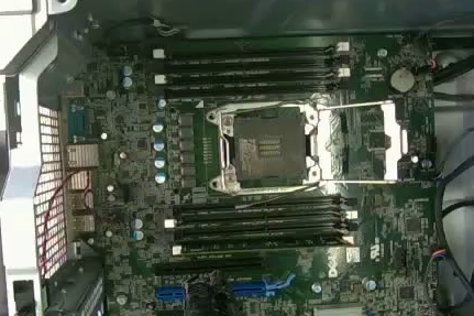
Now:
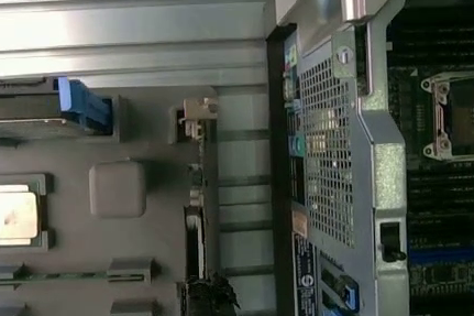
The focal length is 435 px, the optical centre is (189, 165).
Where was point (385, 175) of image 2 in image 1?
[13, 232]
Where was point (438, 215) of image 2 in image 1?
[224, 249]
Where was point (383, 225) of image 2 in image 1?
[16, 282]
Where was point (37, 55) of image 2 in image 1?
out of view
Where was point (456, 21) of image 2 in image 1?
[243, 52]
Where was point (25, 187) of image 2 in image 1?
out of view
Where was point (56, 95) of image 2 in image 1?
out of view
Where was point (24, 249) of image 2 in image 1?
out of view
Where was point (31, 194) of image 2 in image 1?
out of view
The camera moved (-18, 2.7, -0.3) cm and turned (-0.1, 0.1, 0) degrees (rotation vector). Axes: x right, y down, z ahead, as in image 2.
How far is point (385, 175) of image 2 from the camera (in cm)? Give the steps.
Match in image 1: (13, 232)
Lens distortion: small
Without the rotation = (13, 232) rotated by (0.1, -0.1, 0) degrees = (12, 231)
Parallax in x = 12 - 385 = -373 px
Pixels from centre = 12 - 189 = -177 px
Depth = (focal length * move right - pixels from centre * move ahead) / parallax = (435 * (-18) - (-177) * (-0.3)) / (-373) = (-7830 - 53.1) / (-373) = -7883.1 / (-373) = 21.1 cm
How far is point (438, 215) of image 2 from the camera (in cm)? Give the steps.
Match in image 1: (224, 249)
Lens distortion: small
Without the rotation = (224, 249) rotated by (0.1, -0.1, 0) degrees = (223, 248)
Parallax in x = 223 - 438 = -215 px
Pixels from centre = 223 - 189 = 34 px
Depth = (focal length * move right - pixels from centre * move ahead) / parallax = (435 * (-18) - 34 * (-0.3)) / (-215) = (-7830 - (-10.2)) / (-215) = -7819.8 / (-215) = 36.4 cm
